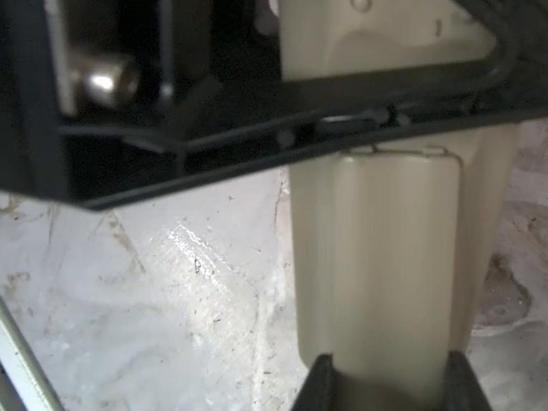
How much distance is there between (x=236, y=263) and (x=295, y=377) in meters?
0.056

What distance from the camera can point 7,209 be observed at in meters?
0.256

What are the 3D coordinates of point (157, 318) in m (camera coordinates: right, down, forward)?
(-0.050, 0.047, 0.231)

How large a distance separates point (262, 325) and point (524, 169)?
144 millimetres

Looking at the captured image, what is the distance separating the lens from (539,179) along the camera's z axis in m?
0.185

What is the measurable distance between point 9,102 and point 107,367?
18.9 centimetres

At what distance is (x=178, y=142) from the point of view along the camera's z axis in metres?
0.070

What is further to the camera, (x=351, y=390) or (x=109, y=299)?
(x=109, y=299)

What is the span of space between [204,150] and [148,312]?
174mm

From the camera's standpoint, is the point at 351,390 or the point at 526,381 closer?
the point at 351,390

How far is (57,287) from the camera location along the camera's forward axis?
24.5cm

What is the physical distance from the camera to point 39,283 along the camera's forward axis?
0.248 m

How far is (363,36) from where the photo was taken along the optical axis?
7.0 cm

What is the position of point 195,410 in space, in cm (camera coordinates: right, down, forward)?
(-3.1, 8.4, 22.3)

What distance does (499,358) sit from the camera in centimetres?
18.7

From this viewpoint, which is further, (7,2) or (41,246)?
(41,246)

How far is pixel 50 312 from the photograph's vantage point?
24.5 cm
